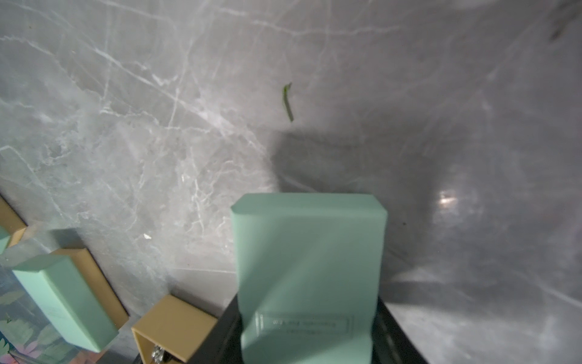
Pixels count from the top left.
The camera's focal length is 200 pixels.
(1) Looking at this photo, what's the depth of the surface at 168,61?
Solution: 9 centimetres or so.
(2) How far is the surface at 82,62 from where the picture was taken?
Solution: 10 centimetres or so.
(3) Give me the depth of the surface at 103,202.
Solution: I'd say 14 centimetres.
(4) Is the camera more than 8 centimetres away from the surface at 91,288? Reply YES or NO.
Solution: YES
